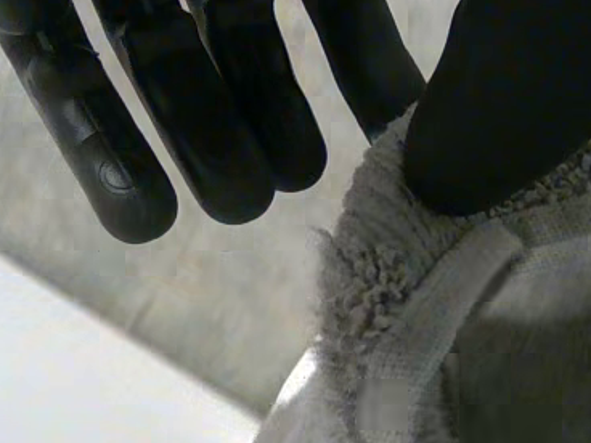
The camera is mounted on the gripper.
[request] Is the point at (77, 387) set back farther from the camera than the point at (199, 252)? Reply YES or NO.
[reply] NO.
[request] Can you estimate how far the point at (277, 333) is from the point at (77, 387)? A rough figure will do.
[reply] The distance is about 18 cm.
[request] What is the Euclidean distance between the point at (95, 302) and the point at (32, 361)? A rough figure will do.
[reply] Somewhere around 10 cm.
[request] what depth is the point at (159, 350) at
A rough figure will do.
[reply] About 55 cm from the camera.
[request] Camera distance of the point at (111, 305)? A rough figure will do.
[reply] Looks like 54 cm.
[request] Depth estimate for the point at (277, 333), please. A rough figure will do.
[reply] Depth: 56 cm.
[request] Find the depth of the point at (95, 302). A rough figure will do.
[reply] 53 cm.
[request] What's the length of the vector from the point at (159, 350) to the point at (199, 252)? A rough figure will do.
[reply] They're about 9 cm apart.
